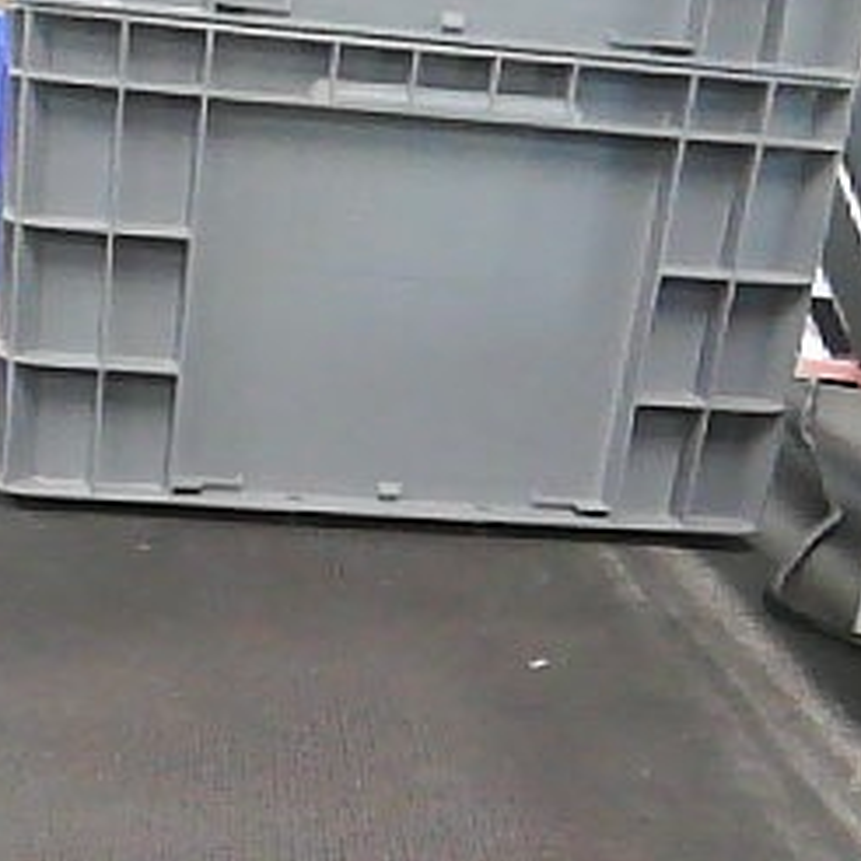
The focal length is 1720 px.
how wide the grey crate at 435,190 is?

Roughly 22.3 cm

The grey crate at 435,190, length end to end?

Roughly 39.1 cm

How far off is the grey crate at 435,190 from whoever took this picture?

Roughly 82.6 cm

